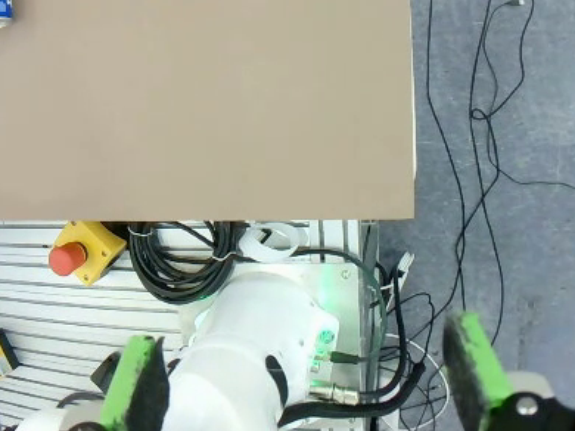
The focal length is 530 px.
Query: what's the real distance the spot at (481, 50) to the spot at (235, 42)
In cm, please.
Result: 95
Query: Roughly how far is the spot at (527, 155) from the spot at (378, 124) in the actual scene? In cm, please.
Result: 96
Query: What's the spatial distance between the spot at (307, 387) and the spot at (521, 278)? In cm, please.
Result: 96
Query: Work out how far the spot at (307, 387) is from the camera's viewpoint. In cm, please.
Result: 59
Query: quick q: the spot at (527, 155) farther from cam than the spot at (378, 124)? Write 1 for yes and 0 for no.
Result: 1
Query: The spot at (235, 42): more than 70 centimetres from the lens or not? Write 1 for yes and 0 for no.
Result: 0
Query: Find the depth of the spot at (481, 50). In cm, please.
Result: 122
